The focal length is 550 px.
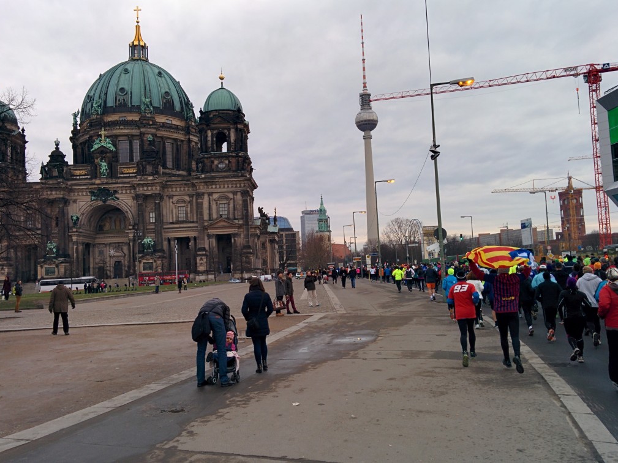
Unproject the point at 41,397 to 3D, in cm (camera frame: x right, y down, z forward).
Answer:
(-407, 253, 835)

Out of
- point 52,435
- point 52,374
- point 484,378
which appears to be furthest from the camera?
point 52,374

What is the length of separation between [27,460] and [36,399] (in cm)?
315

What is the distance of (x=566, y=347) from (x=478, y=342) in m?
1.80

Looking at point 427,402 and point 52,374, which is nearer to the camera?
point 427,402

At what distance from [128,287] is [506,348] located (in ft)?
224

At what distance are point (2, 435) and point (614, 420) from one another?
22.8ft

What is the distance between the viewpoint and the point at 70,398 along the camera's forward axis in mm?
8193

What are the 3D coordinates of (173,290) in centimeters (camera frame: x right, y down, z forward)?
(-1362, 596, 5496)

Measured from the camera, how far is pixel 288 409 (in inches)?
268

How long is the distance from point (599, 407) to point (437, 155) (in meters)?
19.0

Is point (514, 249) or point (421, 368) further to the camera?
point (514, 249)

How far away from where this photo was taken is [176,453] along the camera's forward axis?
5.32 meters

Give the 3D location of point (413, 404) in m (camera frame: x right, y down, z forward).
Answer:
(1.30, 2.15, 6.79)

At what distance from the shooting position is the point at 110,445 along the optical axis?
570 cm

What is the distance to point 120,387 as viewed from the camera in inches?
348

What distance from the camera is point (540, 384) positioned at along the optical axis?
310 inches

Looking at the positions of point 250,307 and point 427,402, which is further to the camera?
point 250,307

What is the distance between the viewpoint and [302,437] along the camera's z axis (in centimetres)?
565

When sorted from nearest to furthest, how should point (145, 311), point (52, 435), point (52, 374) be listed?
1. point (52, 435)
2. point (52, 374)
3. point (145, 311)

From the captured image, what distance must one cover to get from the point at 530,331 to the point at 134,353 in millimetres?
9527

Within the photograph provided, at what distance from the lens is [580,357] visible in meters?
9.61

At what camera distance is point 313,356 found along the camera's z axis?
10859mm
